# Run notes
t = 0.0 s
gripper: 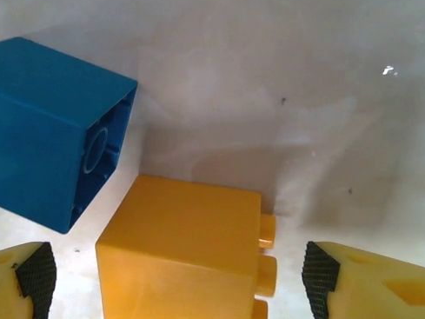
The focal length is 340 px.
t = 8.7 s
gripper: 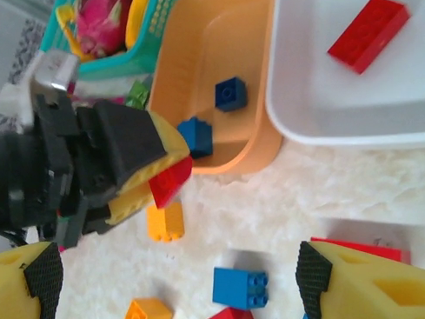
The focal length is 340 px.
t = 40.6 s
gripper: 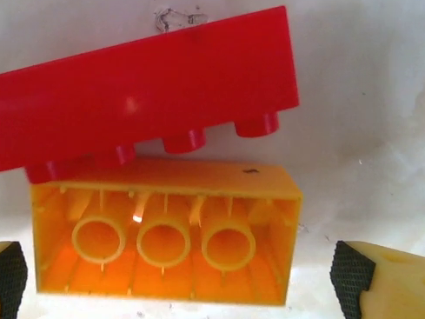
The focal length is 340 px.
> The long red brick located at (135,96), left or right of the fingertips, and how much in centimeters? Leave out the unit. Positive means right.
-0.9
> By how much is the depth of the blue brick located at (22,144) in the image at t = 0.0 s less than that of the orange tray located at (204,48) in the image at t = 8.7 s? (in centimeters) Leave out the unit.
40.4
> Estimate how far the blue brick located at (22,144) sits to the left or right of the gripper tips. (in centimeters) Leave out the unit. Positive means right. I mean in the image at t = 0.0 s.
-3.4
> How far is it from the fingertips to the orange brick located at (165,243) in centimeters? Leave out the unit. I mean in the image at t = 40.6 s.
1.1
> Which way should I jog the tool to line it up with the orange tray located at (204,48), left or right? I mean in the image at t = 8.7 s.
right
